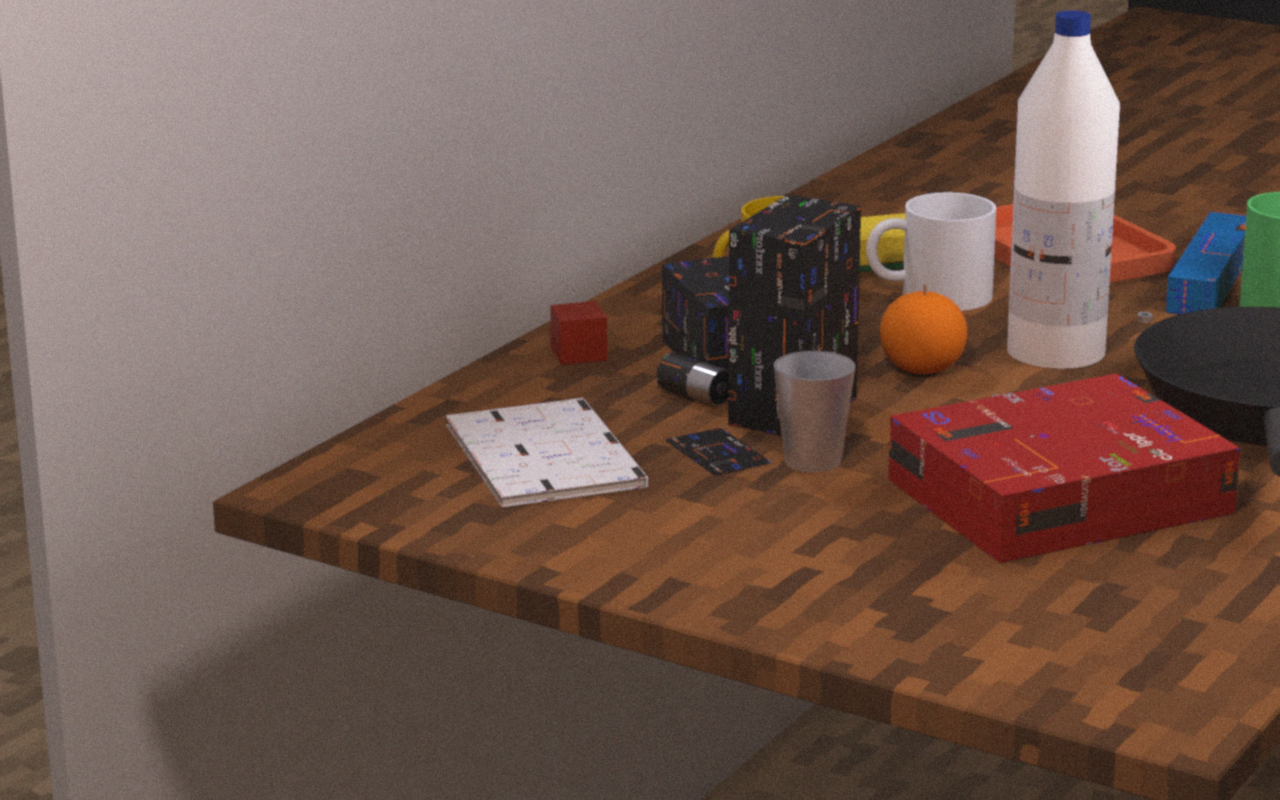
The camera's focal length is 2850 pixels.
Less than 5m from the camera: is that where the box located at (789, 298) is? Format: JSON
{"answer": true}

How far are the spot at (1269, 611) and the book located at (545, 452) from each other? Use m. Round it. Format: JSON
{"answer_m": 0.6}

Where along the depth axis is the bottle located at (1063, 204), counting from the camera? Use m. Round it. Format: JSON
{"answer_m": 2.5}

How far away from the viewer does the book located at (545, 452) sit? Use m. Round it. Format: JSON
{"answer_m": 2.3}

